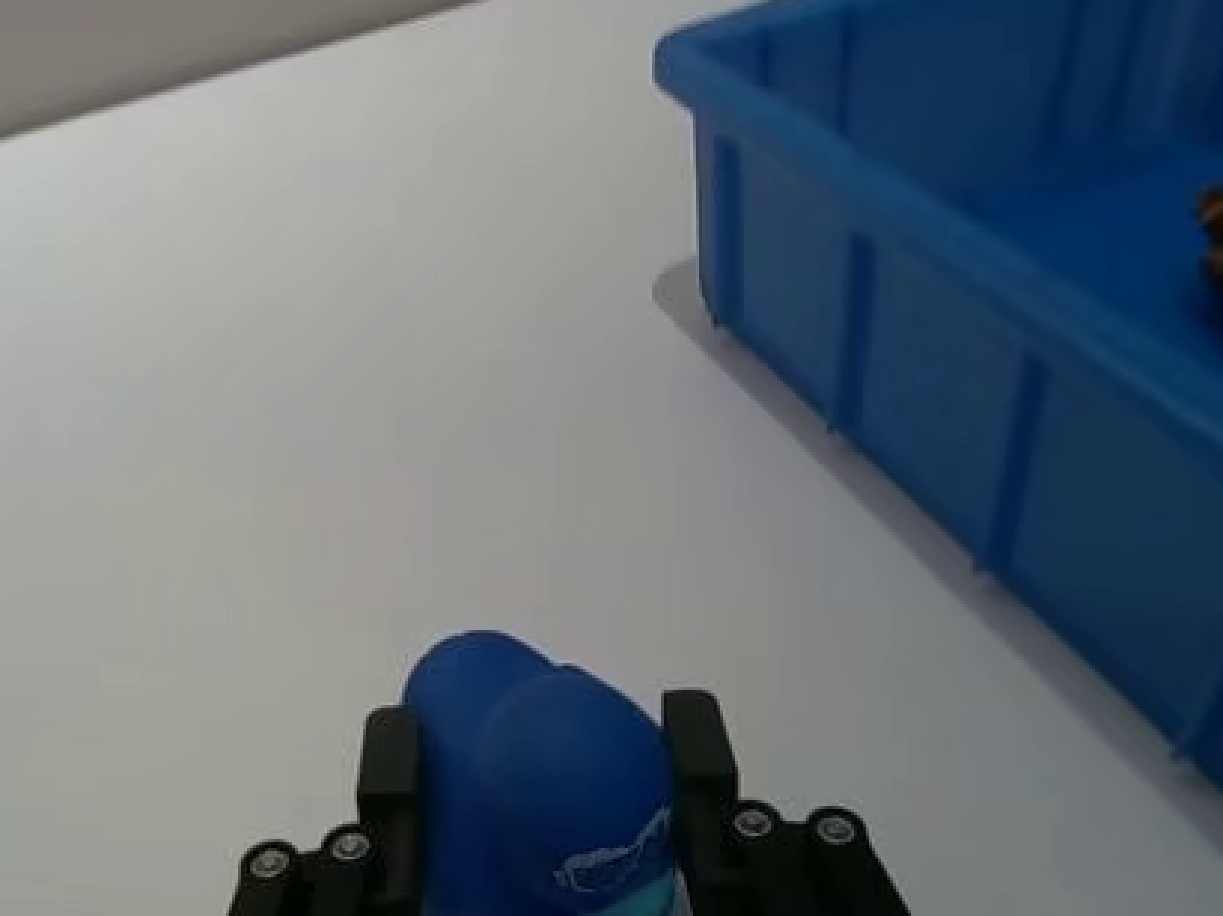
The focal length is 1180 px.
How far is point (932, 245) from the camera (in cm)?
19.0
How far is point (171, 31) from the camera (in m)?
0.442
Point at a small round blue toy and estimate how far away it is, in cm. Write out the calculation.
Pixel: (540, 798)
Edge pixels: (426, 815), (671, 791)
Size in pixels = √((671 - 426)² + (815 - 791)²) = 246 px
Actual size ≈ 3.4 cm
Distance from the camera = focal length × actual size / size in pixels = 1180 × 3.4 / 246 = 16.3 cm
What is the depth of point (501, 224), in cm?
34.2
